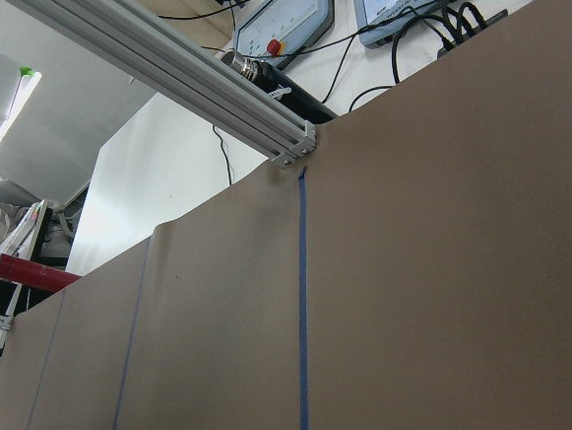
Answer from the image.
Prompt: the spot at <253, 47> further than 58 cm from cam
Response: Yes

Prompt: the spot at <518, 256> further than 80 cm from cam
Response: No

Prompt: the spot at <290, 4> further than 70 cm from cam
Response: Yes

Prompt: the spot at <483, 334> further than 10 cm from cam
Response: Yes

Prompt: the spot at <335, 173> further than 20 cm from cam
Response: Yes

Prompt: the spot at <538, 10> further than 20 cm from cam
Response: Yes

